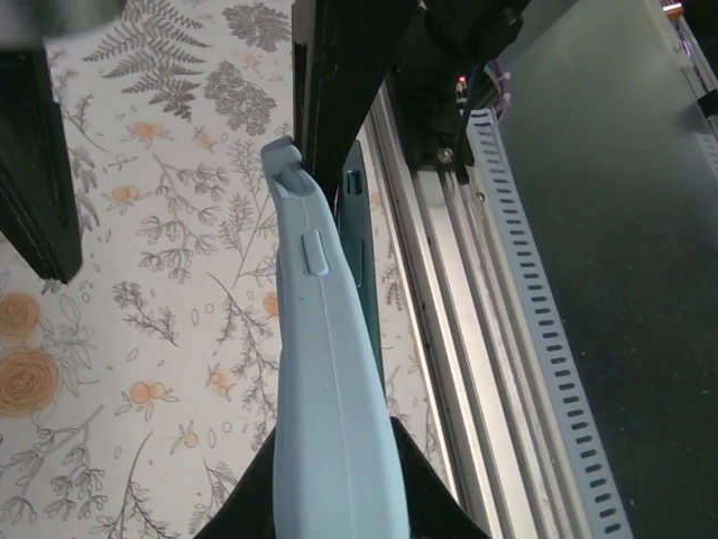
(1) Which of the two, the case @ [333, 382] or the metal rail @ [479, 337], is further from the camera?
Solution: The metal rail is the farther one.
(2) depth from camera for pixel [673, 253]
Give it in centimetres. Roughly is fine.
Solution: Maybe 55 centimetres.
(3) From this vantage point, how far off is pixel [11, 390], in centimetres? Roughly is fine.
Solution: 26 centimetres.
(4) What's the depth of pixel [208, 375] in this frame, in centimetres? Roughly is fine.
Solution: 31 centimetres or so.
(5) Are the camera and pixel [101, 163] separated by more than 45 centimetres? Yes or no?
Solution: No
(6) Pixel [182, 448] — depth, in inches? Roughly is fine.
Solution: About 11 inches from the camera.
